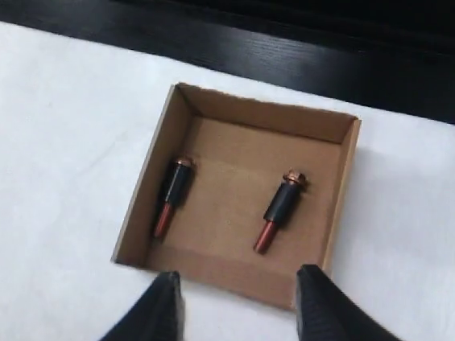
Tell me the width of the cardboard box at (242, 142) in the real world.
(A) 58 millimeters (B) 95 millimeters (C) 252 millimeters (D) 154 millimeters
D

